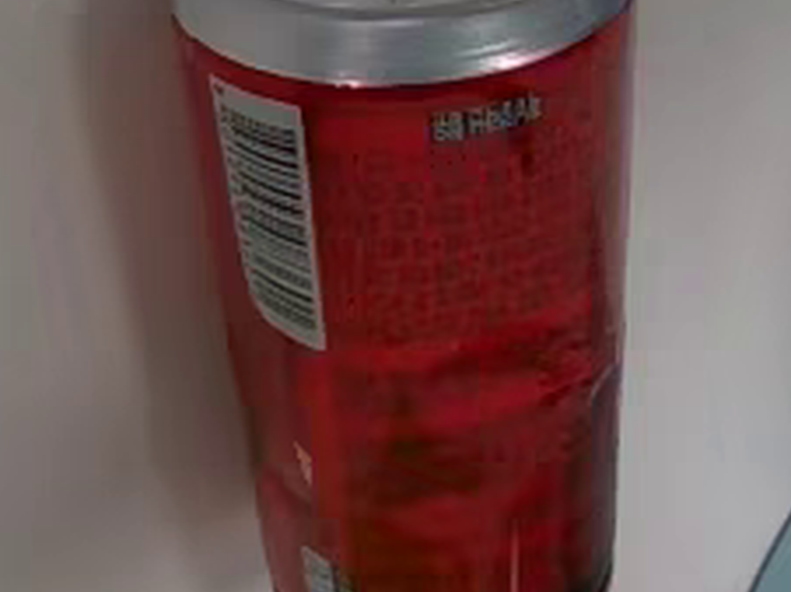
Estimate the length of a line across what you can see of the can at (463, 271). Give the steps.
Real size ≈ 4.8 cm
Edges: (218, 271), (621, 271)
Apparent size = 621 − 218 = 403 px
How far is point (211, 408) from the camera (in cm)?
19.9
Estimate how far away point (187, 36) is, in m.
0.145
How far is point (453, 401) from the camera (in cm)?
15.8
